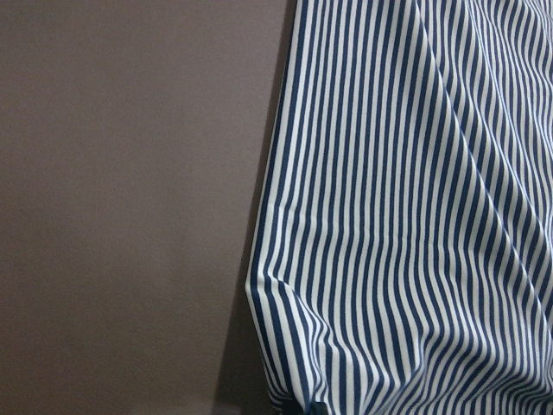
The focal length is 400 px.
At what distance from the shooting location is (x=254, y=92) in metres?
0.202

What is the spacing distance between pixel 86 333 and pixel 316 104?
15.3 cm

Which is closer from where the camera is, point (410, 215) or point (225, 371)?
point (225, 371)

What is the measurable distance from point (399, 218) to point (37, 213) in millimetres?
175

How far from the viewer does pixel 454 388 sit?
213mm

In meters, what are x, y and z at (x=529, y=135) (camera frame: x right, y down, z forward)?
(0.176, -0.052, 0.279)

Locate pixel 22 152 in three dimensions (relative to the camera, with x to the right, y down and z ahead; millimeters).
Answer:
(-100, -22, 157)

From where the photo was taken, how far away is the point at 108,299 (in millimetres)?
160

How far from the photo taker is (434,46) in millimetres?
249

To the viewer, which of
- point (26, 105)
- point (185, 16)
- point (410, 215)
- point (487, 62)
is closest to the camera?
point (26, 105)

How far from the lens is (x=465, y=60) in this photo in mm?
262

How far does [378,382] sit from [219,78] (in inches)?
6.35

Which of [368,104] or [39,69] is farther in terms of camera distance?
[368,104]

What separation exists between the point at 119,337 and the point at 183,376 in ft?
0.101

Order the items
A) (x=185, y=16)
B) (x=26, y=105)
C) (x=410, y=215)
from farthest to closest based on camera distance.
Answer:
(x=410, y=215), (x=185, y=16), (x=26, y=105)

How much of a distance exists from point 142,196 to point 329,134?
0.334 feet

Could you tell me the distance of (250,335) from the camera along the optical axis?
0.181m

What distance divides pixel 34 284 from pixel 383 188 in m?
0.171

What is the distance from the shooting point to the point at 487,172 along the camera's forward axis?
0.249m

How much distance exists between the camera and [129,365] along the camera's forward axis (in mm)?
159

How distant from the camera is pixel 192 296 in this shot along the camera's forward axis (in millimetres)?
173

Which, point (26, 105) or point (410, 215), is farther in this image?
point (410, 215)

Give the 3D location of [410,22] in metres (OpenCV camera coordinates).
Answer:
(0.081, -0.113, 0.243)
